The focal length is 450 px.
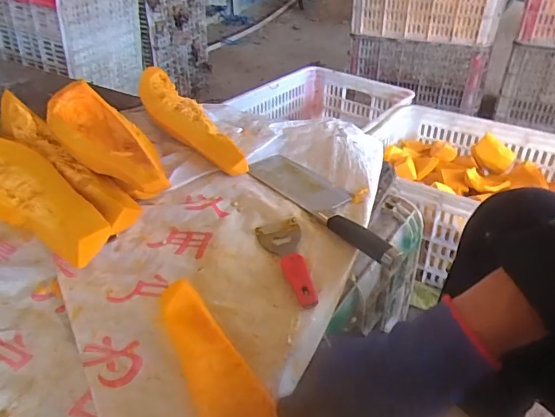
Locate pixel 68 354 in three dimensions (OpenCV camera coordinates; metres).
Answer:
(-0.211, 0.148, 0.458)

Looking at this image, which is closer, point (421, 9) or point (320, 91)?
point (320, 91)

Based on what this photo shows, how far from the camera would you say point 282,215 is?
0.645 meters

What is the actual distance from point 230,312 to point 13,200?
0.330 metres

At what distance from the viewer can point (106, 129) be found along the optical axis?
29.07 inches

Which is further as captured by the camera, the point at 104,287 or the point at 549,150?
the point at 549,150

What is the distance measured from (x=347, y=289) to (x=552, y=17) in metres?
1.423

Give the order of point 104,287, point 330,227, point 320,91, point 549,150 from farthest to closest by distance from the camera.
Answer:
1. point 320,91
2. point 549,150
3. point 330,227
4. point 104,287

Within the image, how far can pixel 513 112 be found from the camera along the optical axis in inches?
67.40

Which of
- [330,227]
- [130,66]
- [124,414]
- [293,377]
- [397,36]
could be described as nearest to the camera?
[124,414]

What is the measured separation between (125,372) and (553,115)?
5.808 ft

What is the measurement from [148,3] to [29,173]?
1.159 metres

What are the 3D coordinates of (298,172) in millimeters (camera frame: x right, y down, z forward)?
(35, -59, 740)

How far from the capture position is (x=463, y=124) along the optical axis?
3.744 ft

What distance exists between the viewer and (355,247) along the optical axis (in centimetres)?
60.5

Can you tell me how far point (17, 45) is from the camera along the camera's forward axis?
1389 mm

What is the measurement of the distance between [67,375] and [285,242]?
0.290 meters

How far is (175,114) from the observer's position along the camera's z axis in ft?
2.607

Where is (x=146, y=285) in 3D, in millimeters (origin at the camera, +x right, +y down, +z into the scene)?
(-155, 91, 534)

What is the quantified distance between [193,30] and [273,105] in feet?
2.353

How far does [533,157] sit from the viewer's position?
1050mm

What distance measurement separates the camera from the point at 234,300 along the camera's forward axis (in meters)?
0.518

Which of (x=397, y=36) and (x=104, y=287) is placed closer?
(x=104, y=287)
